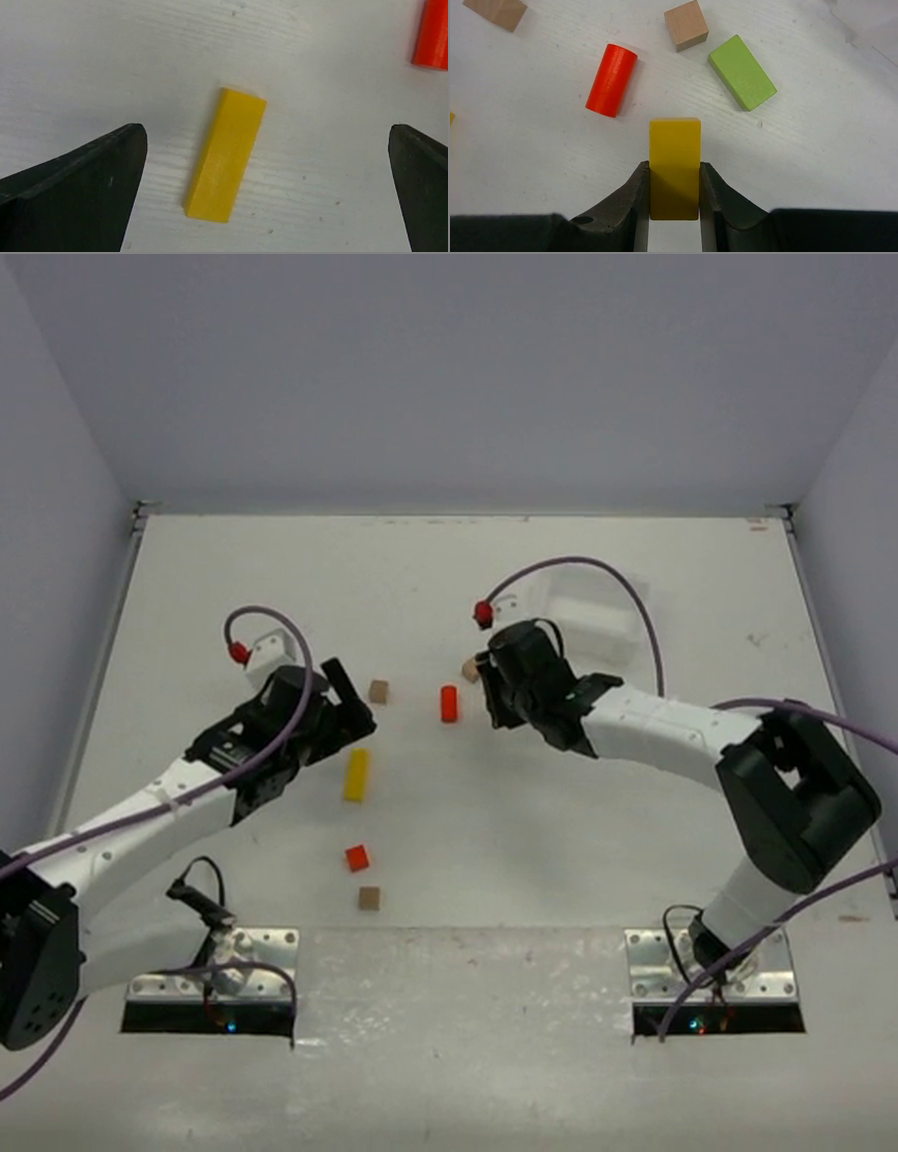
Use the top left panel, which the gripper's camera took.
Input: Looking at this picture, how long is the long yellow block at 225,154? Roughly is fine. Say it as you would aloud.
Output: eight centimetres
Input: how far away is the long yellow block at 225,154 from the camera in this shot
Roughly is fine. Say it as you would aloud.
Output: twenty-three centimetres
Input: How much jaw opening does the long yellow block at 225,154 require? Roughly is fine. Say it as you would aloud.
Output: three centimetres
